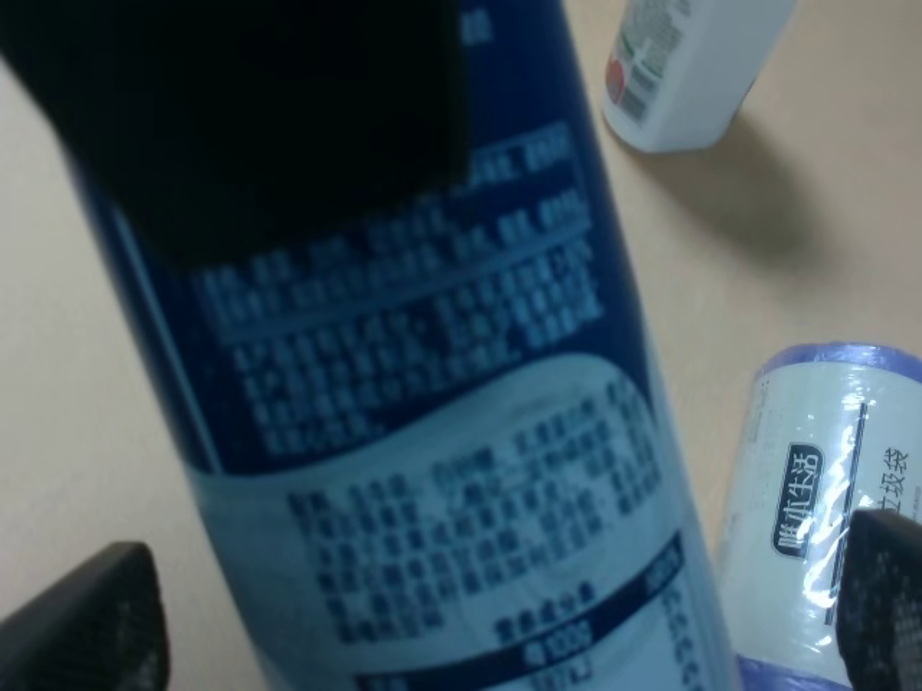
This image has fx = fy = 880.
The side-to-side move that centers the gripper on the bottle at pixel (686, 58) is nine centimetres to the right.
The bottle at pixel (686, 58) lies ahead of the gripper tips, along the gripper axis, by twenty-four centimetres.
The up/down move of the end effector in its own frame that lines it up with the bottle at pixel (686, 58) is five centimetres up.
